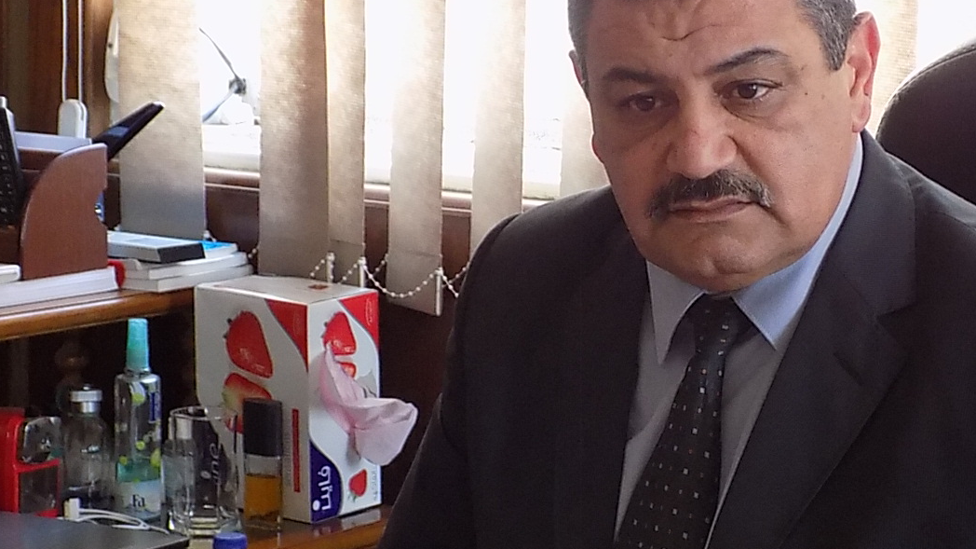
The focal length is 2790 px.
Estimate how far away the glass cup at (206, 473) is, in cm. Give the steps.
Endpoints: (200, 406), (200, 539)
Real span ≈ 13.0 cm
Span in the image = 539 - 406 = 133 px
Depth = focal length × real span / span in the image = 2790 × 13.0 / 133 = 272.7 cm
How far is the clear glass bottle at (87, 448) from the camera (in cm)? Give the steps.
Endpoints: (88, 387), (87, 508)
Real span ≈ 12.1 cm
Span in the image = √((88 - 87)² + (508 - 387)²) = 121 px
Depth = focal length × real span / span in the image = 2790 × 12.1 / 121 = 279.0 cm
